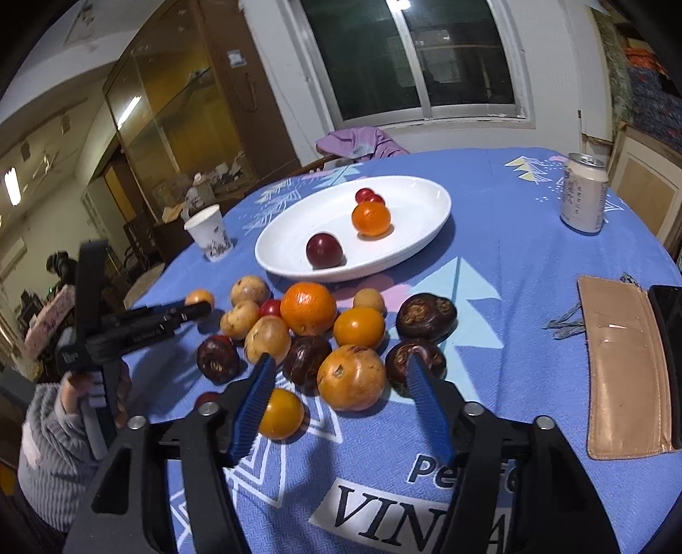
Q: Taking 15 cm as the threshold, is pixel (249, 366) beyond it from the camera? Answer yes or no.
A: yes
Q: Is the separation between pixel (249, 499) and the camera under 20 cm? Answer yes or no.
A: yes
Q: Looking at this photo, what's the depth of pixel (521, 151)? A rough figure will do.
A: 43 cm
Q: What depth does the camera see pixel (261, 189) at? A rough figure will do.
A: 70 cm
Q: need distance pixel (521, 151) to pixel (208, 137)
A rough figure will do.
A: 145 cm
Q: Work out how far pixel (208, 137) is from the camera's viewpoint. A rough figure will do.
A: 113 cm
